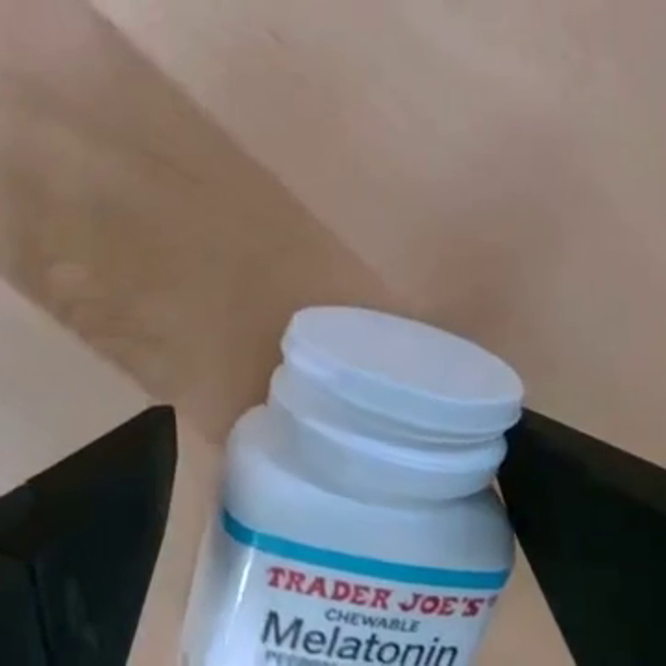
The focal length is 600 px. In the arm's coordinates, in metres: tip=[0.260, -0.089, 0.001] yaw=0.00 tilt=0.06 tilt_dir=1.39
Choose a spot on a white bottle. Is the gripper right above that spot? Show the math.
White bottle: pixel (354, 570)
Going straight down, the gripper lands at: (351, 435)
Offset right in the picture ≈ -0.001 m
Offset up in the picture ≈ -0.011 m
Picture right, in the arm's axes = (cos(yaw), sin(yaw)) = (cos(0.00), sin(0.00)) = (1.000, 0.000)
Picture up, in the arm's axes = (-sin(yaw), cos(yaw)) = (0.000, 1.000)
Move = offset right · picture right + offset up · picture up = -0.001 · (1.000, 0.000) + (-0.011) · (0.000, 1.000) = (-0.001, -0.011) m
Goal = tip + move = (0.260, -0.089) + (-0.001, -0.011) = (0.259, -0.100) m
Distance to move = √((-0.001)² + (-0.011)²) = 0.011 m
Lined up (within 0.02 m)? 0.011 < 0.02, so yes
